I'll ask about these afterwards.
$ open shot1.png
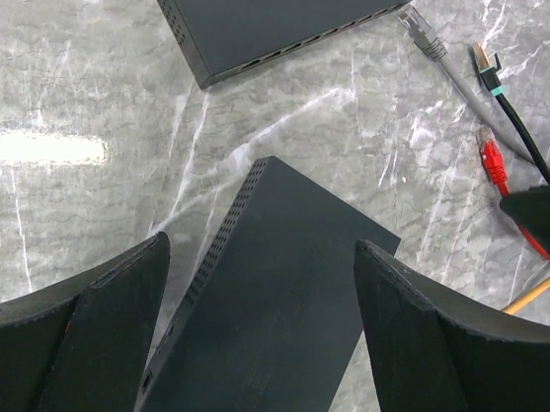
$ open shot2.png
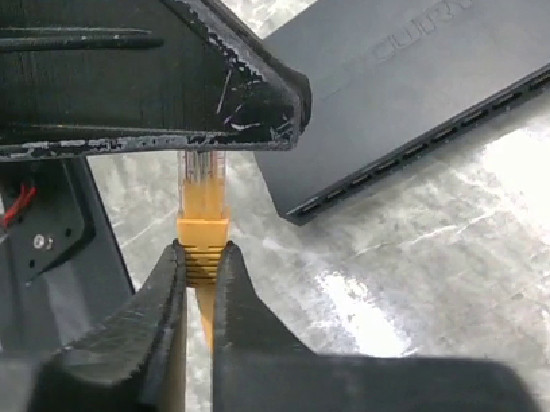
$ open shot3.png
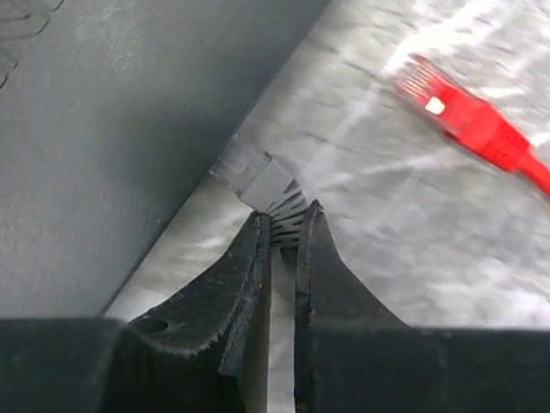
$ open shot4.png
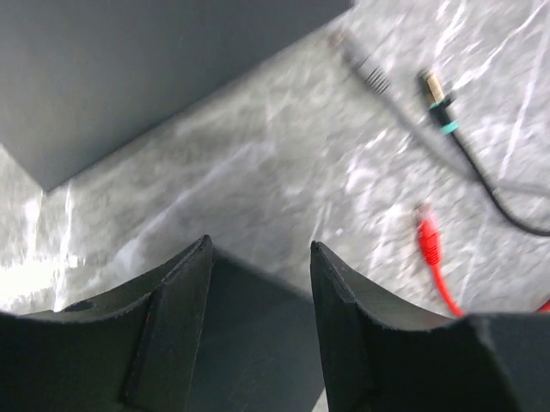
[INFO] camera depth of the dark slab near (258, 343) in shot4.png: 172 millimetres
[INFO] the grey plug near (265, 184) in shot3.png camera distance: 134 millimetres
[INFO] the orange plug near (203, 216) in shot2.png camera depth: 128 millimetres
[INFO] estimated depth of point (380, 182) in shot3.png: 156 millimetres
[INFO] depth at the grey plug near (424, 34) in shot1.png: 269 millimetres
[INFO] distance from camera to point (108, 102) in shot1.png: 194 millimetres
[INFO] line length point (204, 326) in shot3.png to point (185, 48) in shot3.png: 63 millimetres
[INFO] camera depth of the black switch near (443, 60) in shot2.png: 244 millimetres
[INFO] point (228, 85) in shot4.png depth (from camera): 165 millimetres
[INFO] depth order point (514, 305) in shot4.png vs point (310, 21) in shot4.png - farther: point (514, 305) in shot4.png
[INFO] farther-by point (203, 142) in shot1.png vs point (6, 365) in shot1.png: 152 millimetres
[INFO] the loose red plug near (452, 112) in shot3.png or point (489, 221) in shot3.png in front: the loose red plug near (452, 112) in shot3.png
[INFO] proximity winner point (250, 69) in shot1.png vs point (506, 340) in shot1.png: point (506, 340) in shot1.png
